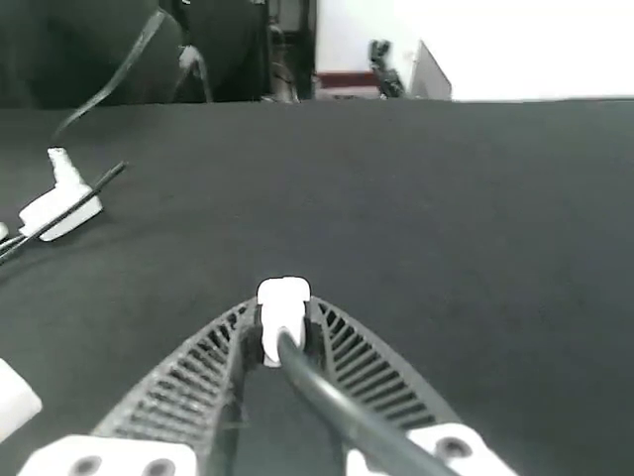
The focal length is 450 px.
What's the range from the camera to the small white plug seen at (284, 302) (meters)?
Answer: 0.126 m.
What distance is the surface at (172, 314) from the camera at (meters)?
Answer: 0.292 m.
Given the surface at (435, 188) and the surface at (390, 392), return the one farther from the camera.
Answer: The surface at (435, 188).
In this picture, how far from the camera is the surface at (395, 149) (meters)?
Answer: 0.395 m.
